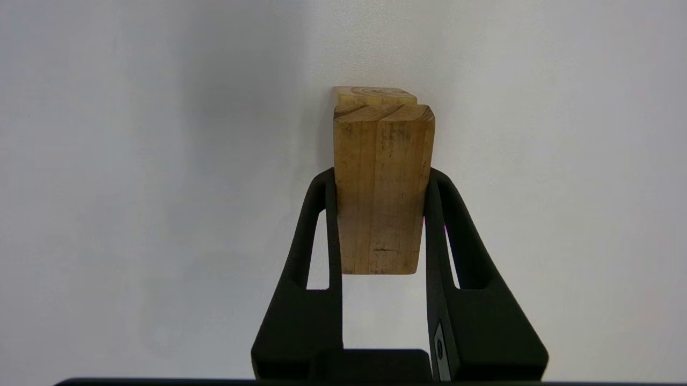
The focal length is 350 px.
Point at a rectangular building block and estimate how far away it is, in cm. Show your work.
Pixel: (380, 193)
Opposite edges: (335, 180), (428, 181)
Apparent span = √((428 − 335)² + (181 − 180)²) = 93 px
Physical span ≈ 3.7 cm
Distance from the camera = focal length × physical span ÷ apparent span = 350 × 3.7 ÷ 93 = 13.9 cm
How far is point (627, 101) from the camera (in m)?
0.199
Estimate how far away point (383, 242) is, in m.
0.149
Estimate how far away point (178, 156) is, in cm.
17.7
